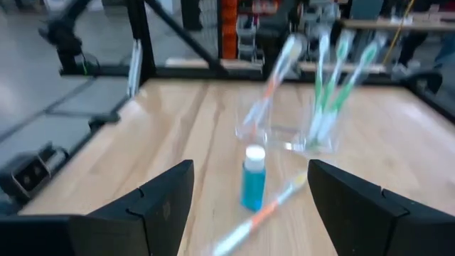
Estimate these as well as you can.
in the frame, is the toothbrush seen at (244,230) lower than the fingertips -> yes
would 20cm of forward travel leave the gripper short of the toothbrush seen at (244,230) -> no
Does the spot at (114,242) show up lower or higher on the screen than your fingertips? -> lower
